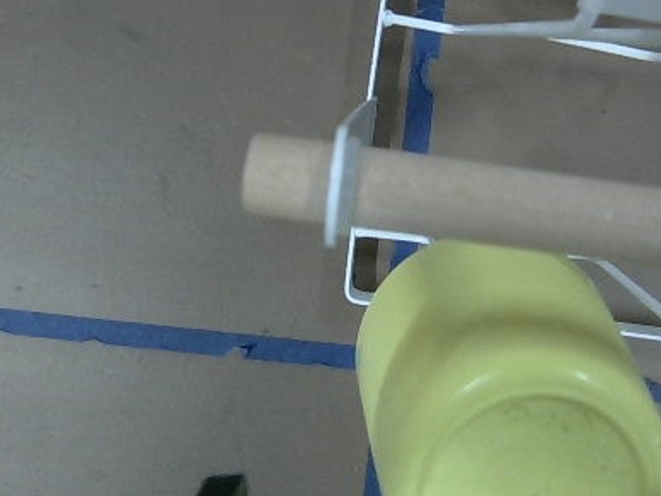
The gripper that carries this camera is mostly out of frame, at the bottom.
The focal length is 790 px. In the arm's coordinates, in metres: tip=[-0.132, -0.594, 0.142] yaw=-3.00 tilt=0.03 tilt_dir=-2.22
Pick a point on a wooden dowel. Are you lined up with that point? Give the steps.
Wooden dowel: pixel (409, 193)
Spot straight below the gripper: (484, 488)
Gap right in the picture ~ -0.013 m
Gap up in the picture ~ 0.063 m
Picture right, in the arm's axes = (cos(yaw), sin(yaw)) = (cos(-3.00), sin(-3.00)) = (-0.990, -0.141)
Picture up, in the arm's axes = (-sin(yaw), cos(yaw)) = (0.141, -0.990)
Move = gap right * picture right + gap up * picture up = -0.013 * (-0.990, -0.141) + 0.063 * (0.141, -0.990) = (0.022, -0.061) m
New position = tip + move = (-0.132, -0.594) + (0.022, -0.061) = (-0.110, -0.655) m
Length of the move = sqrt(0.022**2 + (-0.061)**2) = 0.065 m
Lined up (within 0.02 m)? 0.065 >= 0.02, so no
